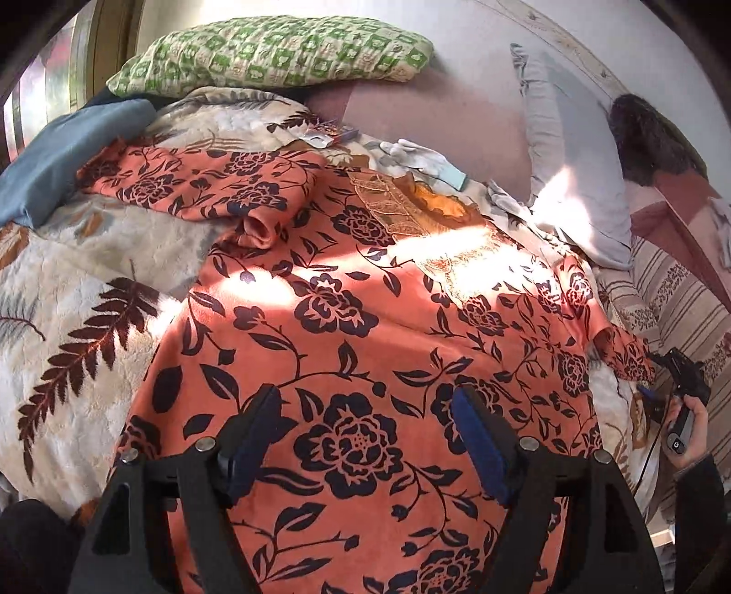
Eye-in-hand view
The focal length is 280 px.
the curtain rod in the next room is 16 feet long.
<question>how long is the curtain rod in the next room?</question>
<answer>16 feet</answer>
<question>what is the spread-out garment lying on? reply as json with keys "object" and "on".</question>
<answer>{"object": "garment", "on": "blanket"}</answer>
<question>Distance of the point seen at (571, 183) from the lens? A rough figure will do. Reply in plain English.</question>
<answer>398 mm or so.</answer>
<question>How much is the distance from the orange garment seen at (366, 297) to the point seen at (571, 183)? A rough figure will do. Reply in plain English.</question>
<answer>Approximately 499 mm.</answer>
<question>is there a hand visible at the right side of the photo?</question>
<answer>yes, a hand is holding a dark device over there.</answer>
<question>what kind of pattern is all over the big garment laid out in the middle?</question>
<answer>dark flowers and leafy vines</answer>
<question>depth of the orange garment seen at (366, 297)
A rough figure will do. Reply in plain English.</question>
<answer>The depth is 252 mm.</answer>
